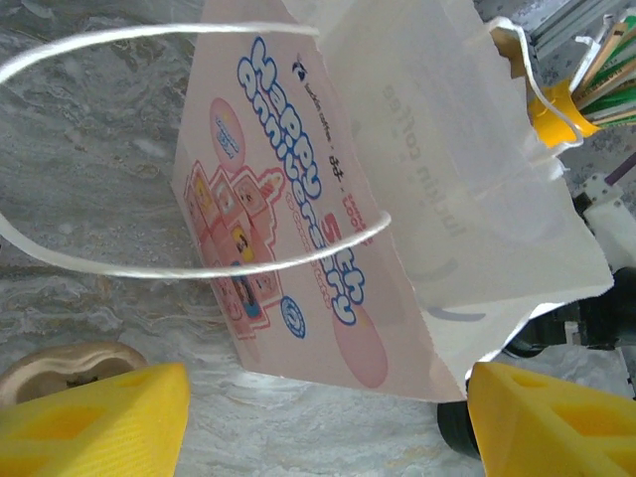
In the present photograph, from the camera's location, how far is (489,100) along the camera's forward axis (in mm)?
200

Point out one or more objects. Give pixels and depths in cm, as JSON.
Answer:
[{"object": "paper bag", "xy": [427, 199], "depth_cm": 25.2}]

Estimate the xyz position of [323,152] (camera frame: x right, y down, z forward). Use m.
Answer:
(0.000, -0.035, 0.158)

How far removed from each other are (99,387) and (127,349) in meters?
0.26

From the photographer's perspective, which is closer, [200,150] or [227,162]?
[227,162]

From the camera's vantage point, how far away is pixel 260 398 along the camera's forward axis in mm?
390

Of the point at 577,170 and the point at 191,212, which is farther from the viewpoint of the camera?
the point at 577,170

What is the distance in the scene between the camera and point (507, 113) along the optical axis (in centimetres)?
19.4

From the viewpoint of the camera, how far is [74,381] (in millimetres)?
295

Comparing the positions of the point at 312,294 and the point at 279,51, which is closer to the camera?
the point at 279,51

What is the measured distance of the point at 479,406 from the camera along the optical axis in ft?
0.29

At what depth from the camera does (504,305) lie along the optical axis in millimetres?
209

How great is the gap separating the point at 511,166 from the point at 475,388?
0.481ft

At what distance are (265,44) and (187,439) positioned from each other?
1.129 feet

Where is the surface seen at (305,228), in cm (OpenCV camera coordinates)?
(-0.8, -0.5, 19.1)

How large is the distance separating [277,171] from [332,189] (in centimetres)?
5.1

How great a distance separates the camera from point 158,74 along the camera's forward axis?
431 mm

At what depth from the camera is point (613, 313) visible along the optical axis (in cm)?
27.7
